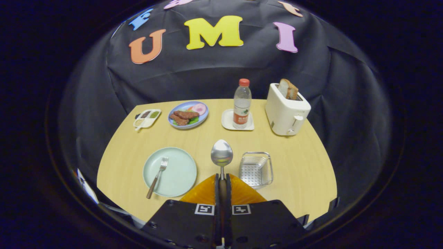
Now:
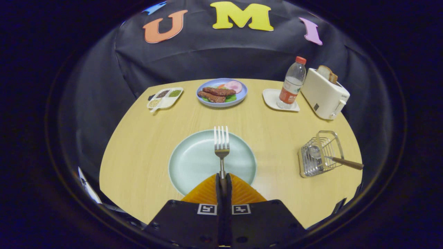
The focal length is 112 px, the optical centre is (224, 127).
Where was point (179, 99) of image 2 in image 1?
[157, 120]
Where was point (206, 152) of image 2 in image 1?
[167, 164]
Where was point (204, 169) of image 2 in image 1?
[164, 176]
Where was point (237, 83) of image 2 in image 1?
[202, 105]
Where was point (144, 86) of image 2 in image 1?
[133, 104]
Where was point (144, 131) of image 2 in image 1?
[131, 146]
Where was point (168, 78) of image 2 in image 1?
[153, 98]
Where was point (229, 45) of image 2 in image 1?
[200, 67]
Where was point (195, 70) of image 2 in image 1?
[173, 91]
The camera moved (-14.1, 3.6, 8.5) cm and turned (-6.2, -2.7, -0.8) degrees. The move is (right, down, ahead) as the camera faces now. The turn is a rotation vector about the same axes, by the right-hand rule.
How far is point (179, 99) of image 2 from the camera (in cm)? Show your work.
Same point in image 1: (157, 120)
Lens distortion: too large to triangulate
Estimated depth ≈ 45.2 cm
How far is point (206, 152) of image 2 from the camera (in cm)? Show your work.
Same point in image 1: (167, 164)
Lens distortion: too large to triangulate
Estimated depth ≈ 27.4 cm
